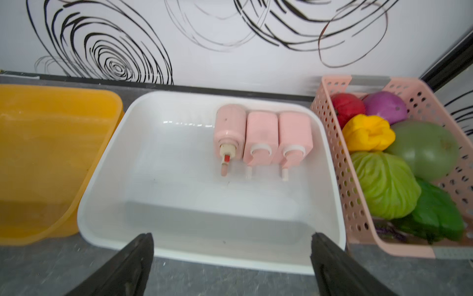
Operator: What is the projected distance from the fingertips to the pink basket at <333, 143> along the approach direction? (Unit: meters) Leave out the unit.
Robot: 0.201
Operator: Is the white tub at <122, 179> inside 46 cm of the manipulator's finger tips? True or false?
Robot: true
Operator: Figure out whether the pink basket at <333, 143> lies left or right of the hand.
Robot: right
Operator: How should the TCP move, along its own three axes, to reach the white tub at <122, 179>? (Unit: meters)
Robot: 0.189 left, 0.085 down and 0.167 forward
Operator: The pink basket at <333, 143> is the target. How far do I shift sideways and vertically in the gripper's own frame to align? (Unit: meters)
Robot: 0.177 right and 0.036 down
